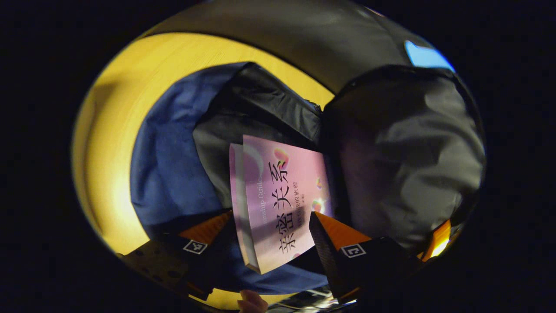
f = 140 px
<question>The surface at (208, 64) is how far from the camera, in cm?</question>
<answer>16.1 cm</answer>
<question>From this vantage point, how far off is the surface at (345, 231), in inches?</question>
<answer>3.4 in</answer>
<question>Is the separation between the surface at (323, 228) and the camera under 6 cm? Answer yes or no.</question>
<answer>No</answer>
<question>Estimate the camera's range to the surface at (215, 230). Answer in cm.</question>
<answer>8.5 cm</answer>
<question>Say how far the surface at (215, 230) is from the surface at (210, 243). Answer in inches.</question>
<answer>0.8 in</answer>
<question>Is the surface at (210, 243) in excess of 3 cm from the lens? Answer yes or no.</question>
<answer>Yes</answer>
